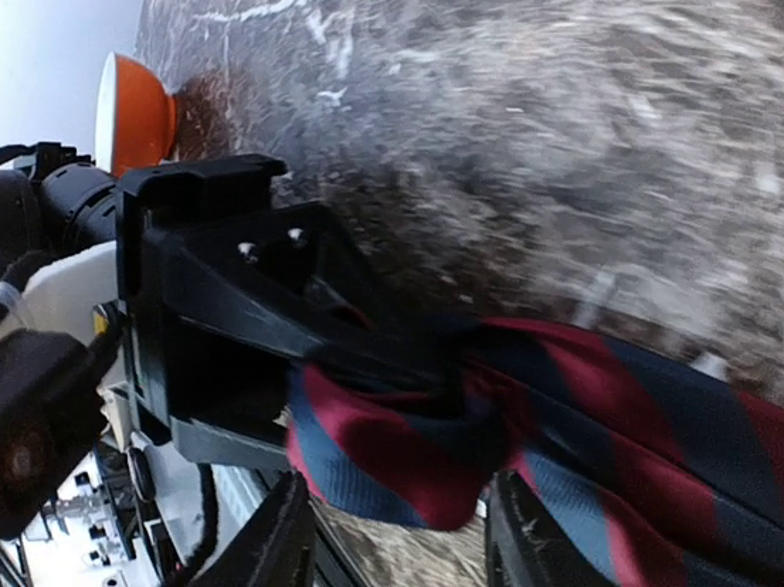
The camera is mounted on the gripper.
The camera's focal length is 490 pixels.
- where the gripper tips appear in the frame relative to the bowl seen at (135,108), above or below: below
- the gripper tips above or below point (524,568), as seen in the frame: above
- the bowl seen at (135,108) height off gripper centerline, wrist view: up by 5 centimetres
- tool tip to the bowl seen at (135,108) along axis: 26 centimetres
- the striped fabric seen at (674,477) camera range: 8 centimetres
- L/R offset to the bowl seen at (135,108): left by 19 centimetres
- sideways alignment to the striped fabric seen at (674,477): right by 6 centimetres
